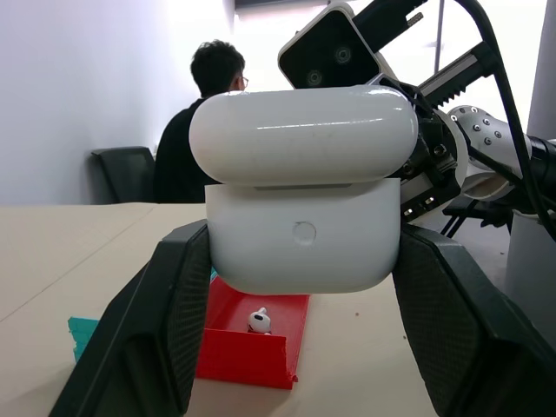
Please report the distance between the lens and the open white case at (304,204). 0.085 meters
Of the surface at (280,247) and the surface at (465,313), which sits deeper in the scene? the surface at (280,247)
The surface at (91,260) farther than the surface at (483,117) by? 0.212 meters
how far away is the surface at (339,132) from the camera in this shot 0.074 meters
Check whether the distance from the camera to the surface at (387,268) is below 0.15 meters. Answer yes or no. yes
